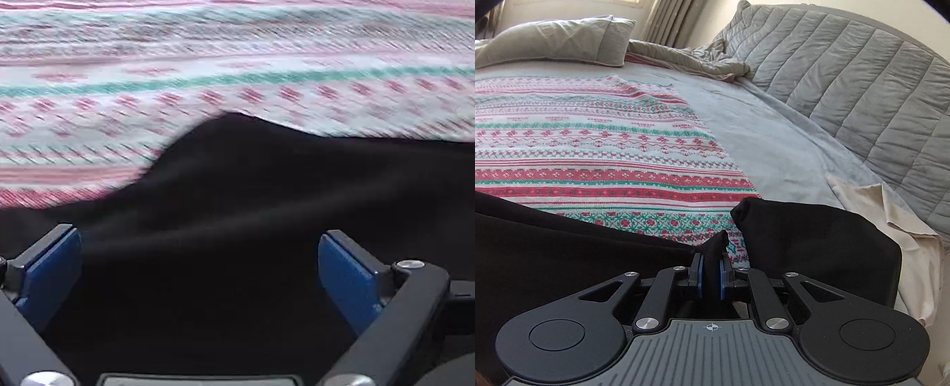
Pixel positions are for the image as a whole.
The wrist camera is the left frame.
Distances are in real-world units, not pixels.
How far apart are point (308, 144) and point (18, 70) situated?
0.729ft

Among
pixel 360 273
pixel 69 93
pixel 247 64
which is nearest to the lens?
pixel 360 273

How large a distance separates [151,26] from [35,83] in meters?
0.131

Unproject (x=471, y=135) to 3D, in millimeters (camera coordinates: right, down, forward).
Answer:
(159, -35, 324)

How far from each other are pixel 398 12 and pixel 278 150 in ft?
1.101

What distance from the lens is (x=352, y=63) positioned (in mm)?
394

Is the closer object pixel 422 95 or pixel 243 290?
pixel 243 290

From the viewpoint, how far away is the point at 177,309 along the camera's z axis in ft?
0.623

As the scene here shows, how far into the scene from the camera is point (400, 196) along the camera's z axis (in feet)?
0.807

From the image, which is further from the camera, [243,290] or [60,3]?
[60,3]

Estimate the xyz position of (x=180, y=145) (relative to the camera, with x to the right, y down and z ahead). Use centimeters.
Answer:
(-2.8, -2.3, 25.1)

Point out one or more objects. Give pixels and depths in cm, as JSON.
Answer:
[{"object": "black pants", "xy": [354, 199], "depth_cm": 23.7}]

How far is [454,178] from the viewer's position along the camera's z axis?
262mm

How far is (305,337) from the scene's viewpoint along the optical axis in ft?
0.618

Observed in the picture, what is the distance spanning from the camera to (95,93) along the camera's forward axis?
328 mm

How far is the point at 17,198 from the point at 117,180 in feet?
0.171

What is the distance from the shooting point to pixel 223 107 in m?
0.326

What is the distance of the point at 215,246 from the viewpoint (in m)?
0.205
